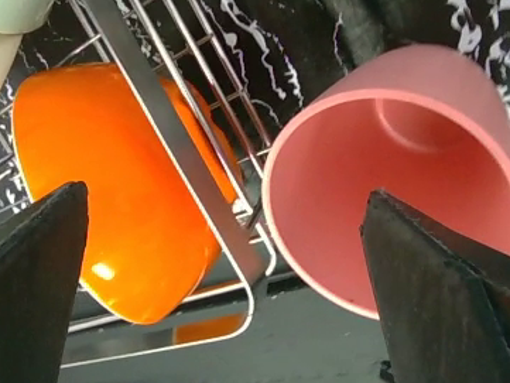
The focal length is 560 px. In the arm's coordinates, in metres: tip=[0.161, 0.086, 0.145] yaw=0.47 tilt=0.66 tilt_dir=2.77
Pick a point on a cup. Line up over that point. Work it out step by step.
Cup: pixel (392, 174)
Going straight down, the gripper lands at: (268, 156)
Error right in the image ≈ 0.027 m
Error up in the image ≈ -0.038 m
Image right, in the arm's axes = (cos(yaw), sin(yaw)) = (cos(0.47), sin(0.47)) = (0.892, 0.453)
Image up, in the arm's axes = (-sin(yaw), cos(yaw)) = (-0.453, 0.892)
Move = error right × image right + error up × image up = 0.027 × (0.892, 0.453) + (-0.038) × (-0.453, 0.892) = (0.041, -0.022) m
Target = tip + move = (0.161, 0.086) + (0.041, -0.022) = (0.202, 0.064) m
Distance to move = √(0.041² + (-0.022)²) = 0.047 m
Lined up before the move (within 0.02 m)? 0.047 ≥ 0.02, so no
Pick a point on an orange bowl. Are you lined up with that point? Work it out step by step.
Orange bowl: pixel (123, 195)
Going straight down, the gripper lands at: (268, 156)
Error right in the image ≈ -0.048 m
Error up in the image ≈ -0.020 m
Image right, in the arm's axes = (cos(yaw), sin(yaw)) = (cos(0.47), sin(0.47)) = (0.892, 0.453)
Image up, in the arm's axes = (-sin(yaw), cos(yaw)) = (-0.453, 0.892)
Move = error right × image right + error up × image up = -0.048 × (0.892, 0.453) + (-0.020) × (-0.453, 0.892) = (-0.034, -0.040) m
Target = tip + move = (0.161, 0.086) + (-0.034, -0.040) = (0.127, 0.046) m
Distance to move = √((-0.034)² + (-0.040)²) = 0.052 m
Lined up (within 0.02 m)? 0.052 ≥ 0.02, so no
